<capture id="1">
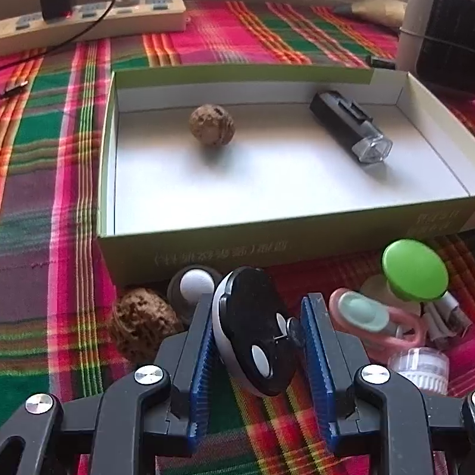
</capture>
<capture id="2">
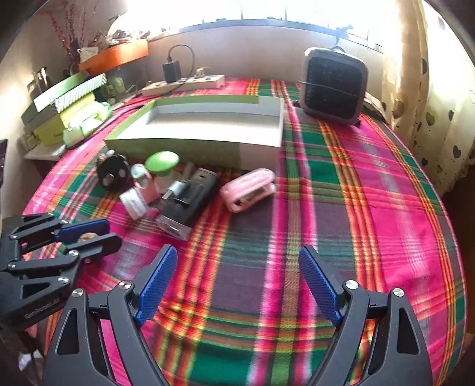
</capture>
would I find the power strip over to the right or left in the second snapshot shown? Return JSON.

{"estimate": "left"}

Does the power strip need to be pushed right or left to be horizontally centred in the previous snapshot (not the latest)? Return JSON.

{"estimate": "right"}

